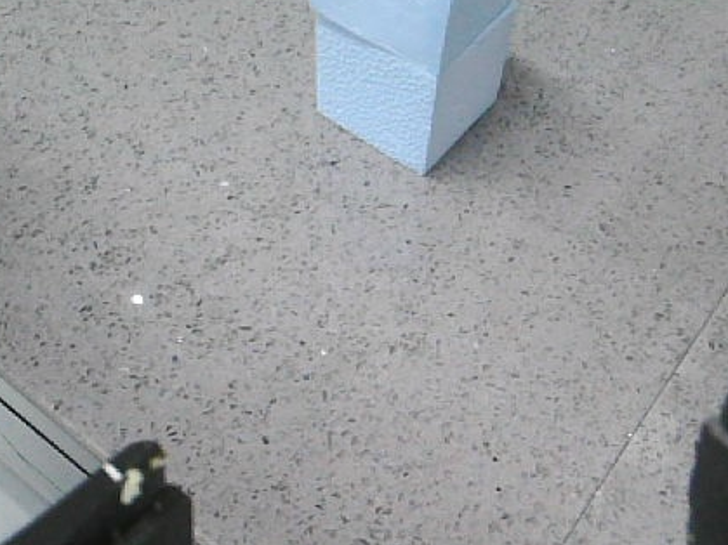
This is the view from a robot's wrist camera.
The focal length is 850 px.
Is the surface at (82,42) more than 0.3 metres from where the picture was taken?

yes

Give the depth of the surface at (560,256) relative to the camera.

35.1 centimetres

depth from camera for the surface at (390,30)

31.9 centimetres

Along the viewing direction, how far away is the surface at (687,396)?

31.9 centimetres

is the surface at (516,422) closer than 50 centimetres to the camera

yes

